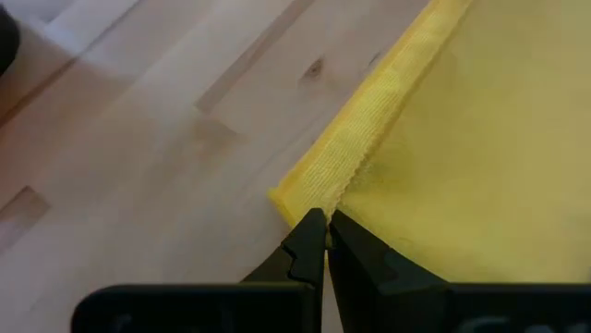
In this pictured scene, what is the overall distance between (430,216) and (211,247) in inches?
4.75

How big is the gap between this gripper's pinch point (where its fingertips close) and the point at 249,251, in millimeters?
66

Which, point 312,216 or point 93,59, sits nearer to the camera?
point 312,216

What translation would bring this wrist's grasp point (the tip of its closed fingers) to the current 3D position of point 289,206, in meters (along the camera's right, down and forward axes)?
(-0.015, 0.001, 0.055)

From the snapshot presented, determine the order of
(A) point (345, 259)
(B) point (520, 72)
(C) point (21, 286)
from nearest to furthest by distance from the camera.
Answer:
(A) point (345, 259), (C) point (21, 286), (B) point (520, 72)

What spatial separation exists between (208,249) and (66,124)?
123mm

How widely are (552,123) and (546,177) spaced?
0.119 feet

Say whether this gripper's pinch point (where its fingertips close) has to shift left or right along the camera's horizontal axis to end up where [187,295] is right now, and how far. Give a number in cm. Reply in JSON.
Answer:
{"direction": "left", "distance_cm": 2.3}

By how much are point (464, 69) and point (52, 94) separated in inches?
10.66

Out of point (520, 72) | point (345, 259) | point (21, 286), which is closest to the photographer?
point (345, 259)

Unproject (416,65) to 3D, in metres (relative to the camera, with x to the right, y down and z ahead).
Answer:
(0.079, -0.069, 0.197)

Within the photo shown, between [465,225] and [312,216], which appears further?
[465,225]

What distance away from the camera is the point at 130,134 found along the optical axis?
0.183m

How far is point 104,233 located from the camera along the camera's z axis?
0.163m

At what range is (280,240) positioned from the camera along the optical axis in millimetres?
161

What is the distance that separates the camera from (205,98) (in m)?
0.191

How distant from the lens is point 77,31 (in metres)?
0.210

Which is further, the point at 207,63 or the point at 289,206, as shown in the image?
the point at 207,63

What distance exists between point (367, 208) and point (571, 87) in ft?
0.503

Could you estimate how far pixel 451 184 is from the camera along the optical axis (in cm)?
17.1

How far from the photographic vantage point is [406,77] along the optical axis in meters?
0.193

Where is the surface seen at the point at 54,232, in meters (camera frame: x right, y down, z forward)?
(-0.134, 0.035, 0.163)

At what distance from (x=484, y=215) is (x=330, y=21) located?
0.160 m

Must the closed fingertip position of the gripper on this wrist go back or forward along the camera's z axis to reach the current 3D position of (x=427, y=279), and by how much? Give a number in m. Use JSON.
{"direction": "back", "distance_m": 0.051}

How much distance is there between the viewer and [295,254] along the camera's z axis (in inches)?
2.73

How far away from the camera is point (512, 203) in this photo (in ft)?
0.542

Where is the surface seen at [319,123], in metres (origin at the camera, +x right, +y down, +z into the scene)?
(0.013, -0.028, 0.184)
